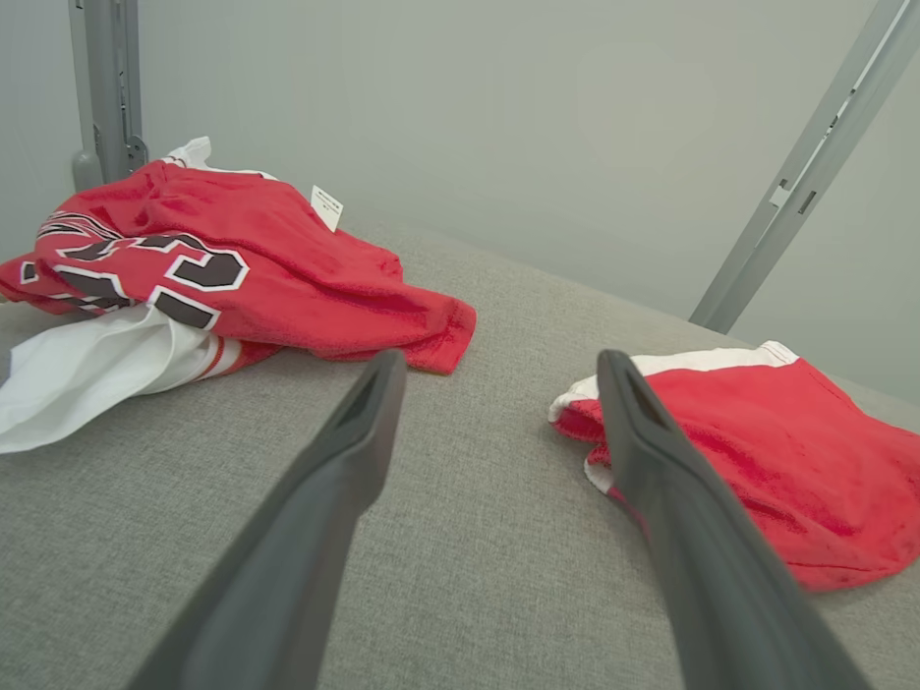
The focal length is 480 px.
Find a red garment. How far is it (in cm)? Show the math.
Pixel: (207, 244)
Opposite edges: (52, 214), (472, 333)
Size in the image = sqrt((472 - 52)^2 + (333 - 214)^2) = 437 px
True size ≈ 24.8 cm
Depth = focal length * true size / size in the image = 480 * 24.8 / 437 = 27.2 cm
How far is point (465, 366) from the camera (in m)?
0.308
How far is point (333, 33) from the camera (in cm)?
66.6
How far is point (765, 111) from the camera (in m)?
0.650
